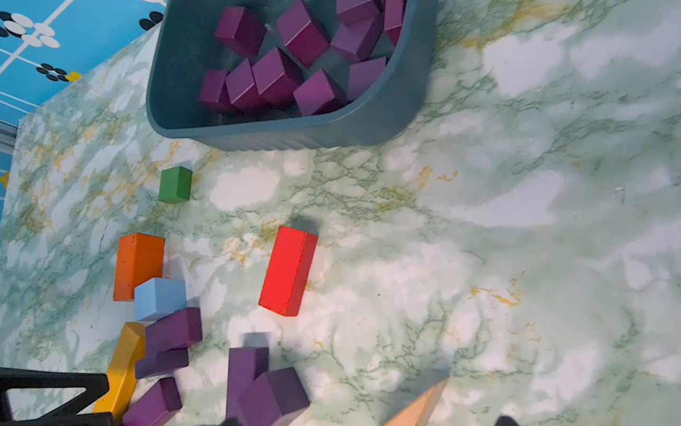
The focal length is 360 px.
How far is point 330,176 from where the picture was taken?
28.2cm

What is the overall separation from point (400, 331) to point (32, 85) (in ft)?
2.24

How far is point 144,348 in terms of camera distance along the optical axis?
1.121 ft

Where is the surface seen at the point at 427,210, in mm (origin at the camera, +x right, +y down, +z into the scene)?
(59, -1, 236)

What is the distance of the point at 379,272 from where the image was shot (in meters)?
0.24

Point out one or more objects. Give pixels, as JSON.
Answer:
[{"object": "storage bin", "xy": [298, 135]}]

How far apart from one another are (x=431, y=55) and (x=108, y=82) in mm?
462

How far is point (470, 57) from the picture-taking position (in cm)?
24.6

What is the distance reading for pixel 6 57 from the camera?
21.21 inches

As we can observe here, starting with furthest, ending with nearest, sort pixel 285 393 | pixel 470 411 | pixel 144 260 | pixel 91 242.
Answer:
pixel 91 242
pixel 144 260
pixel 285 393
pixel 470 411

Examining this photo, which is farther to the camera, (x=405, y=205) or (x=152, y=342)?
(x=152, y=342)

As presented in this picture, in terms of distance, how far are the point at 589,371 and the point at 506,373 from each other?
0.131 feet

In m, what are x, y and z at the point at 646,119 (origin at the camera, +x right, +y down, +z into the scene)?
(0.165, -0.047, 0.187)

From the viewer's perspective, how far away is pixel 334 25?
0.31 m

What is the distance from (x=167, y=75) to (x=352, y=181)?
0.20m

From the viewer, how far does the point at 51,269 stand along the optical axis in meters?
0.48

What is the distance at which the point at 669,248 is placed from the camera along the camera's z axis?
0.17m

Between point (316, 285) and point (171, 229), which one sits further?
point (171, 229)
